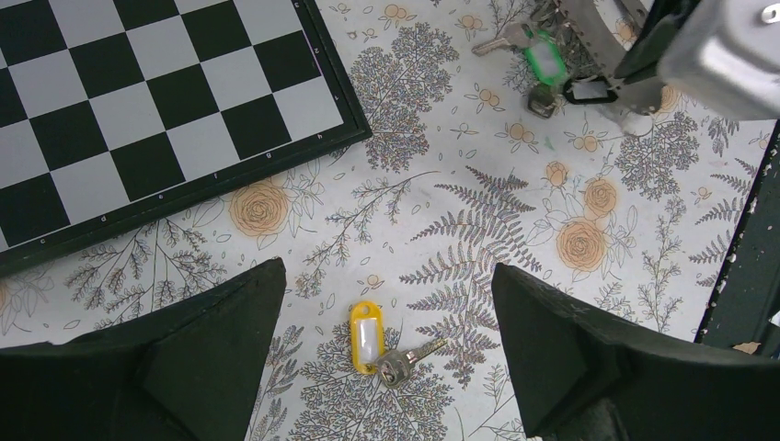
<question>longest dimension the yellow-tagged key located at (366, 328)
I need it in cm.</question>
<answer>4.9</answer>
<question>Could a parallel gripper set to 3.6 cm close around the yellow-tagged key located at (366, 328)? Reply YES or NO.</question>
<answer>YES.</answer>
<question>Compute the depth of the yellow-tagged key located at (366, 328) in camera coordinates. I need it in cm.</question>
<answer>26.7</answer>
